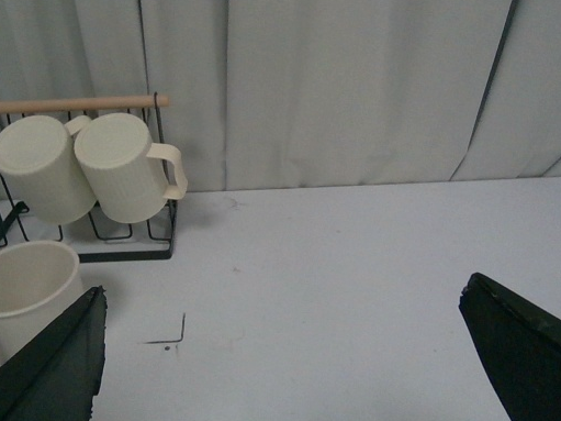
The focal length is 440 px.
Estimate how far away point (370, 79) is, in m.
0.546
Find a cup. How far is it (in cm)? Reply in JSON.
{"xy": [31, 152], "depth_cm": 41.4}
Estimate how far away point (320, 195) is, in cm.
63.3
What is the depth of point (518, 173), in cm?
65.1
